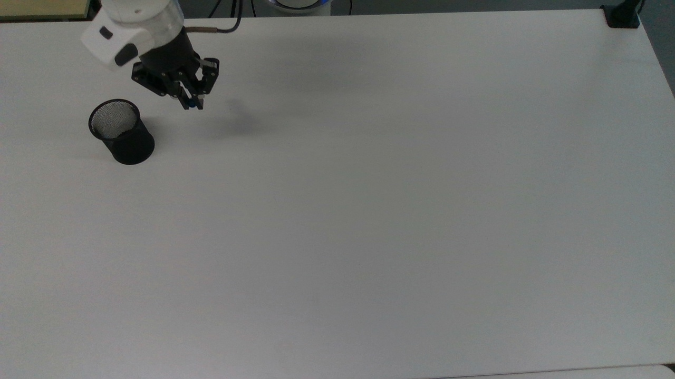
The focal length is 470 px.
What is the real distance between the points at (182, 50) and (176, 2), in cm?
6.9
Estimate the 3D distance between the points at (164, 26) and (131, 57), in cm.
5.8
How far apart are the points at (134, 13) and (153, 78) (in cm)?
18.2
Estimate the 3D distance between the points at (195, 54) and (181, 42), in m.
0.053
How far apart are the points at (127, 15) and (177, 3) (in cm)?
7.1
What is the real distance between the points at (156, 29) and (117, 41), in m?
0.049
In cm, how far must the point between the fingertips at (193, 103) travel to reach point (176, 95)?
4.6
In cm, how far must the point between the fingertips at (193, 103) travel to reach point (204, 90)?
6.3
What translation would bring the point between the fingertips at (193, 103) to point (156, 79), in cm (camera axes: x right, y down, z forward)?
-4.4, -2.9, -4.9
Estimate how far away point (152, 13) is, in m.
0.566
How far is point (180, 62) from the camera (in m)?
0.658
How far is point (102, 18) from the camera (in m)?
0.586
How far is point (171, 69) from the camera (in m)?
0.659
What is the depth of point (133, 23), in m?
0.568
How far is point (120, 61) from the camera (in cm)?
58.7
